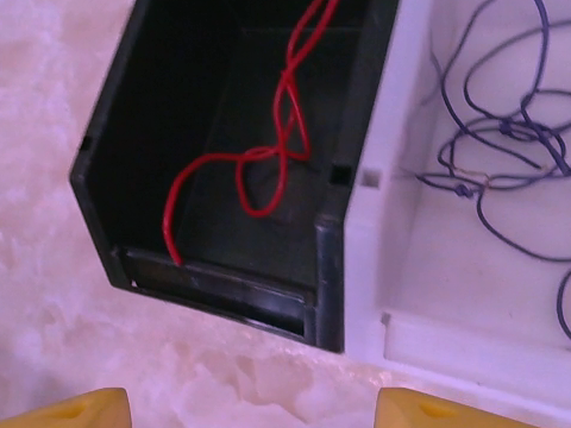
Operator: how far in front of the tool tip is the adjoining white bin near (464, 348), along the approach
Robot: around 5.6 centimeters
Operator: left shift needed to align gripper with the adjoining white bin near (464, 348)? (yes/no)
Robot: no
